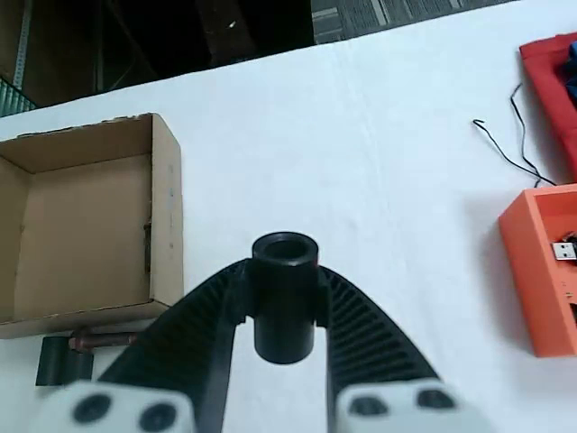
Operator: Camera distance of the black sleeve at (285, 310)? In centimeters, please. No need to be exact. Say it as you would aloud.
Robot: Thirteen centimetres.
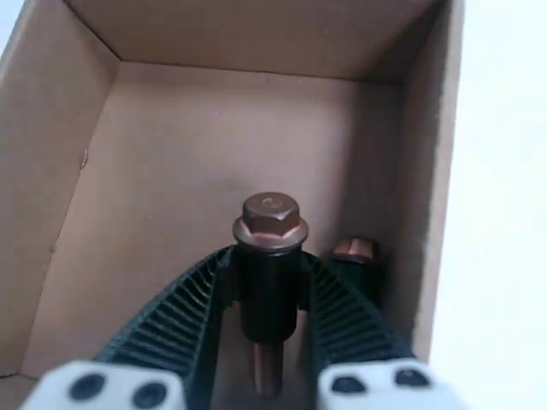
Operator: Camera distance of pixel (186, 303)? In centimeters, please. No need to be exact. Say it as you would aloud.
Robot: Ten centimetres.
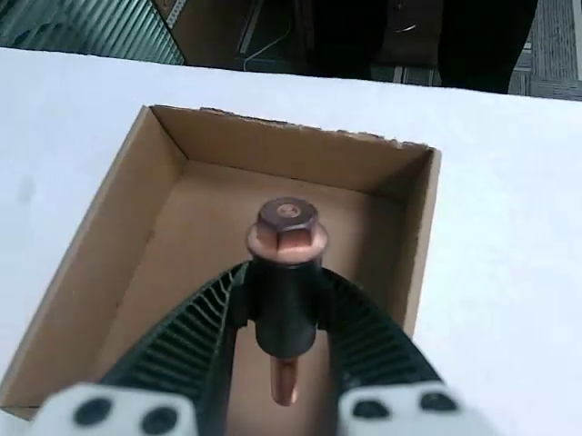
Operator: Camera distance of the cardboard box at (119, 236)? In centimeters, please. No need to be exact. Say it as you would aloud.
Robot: Twenty-one centimetres.
